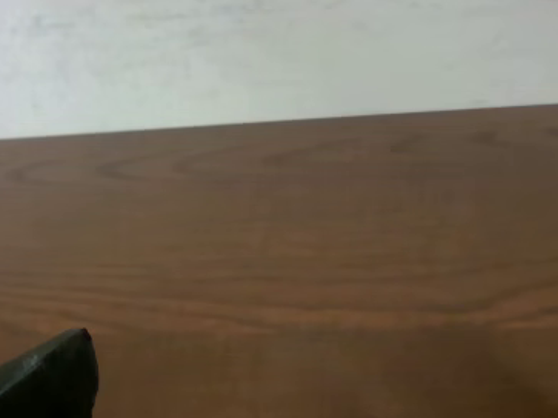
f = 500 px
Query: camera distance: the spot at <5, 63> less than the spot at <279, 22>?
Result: no
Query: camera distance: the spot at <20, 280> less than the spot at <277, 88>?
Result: yes
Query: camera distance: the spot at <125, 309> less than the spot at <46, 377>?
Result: no
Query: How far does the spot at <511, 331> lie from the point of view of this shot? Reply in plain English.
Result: The spot at <511, 331> lies at roughly 11.5 inches from the camera.
